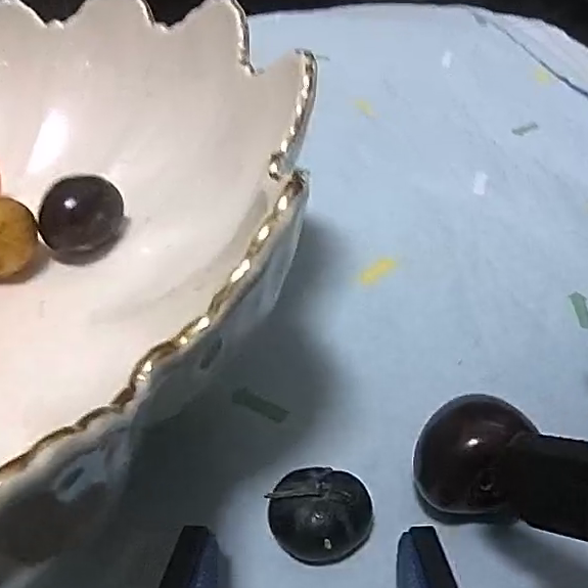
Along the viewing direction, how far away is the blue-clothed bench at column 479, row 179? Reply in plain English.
That's 21.8 cm.
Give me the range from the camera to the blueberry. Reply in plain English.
About 12.7 cm from the camera.
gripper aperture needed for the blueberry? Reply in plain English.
Something like 2.2 cm.
